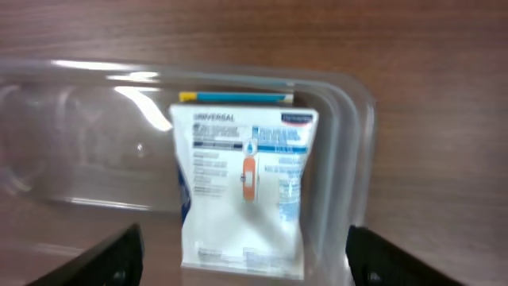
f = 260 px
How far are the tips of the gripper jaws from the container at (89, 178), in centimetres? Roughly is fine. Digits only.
21
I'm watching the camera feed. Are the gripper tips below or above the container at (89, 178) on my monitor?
below
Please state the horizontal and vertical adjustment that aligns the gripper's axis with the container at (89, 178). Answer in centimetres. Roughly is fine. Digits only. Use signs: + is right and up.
(-15, -6)
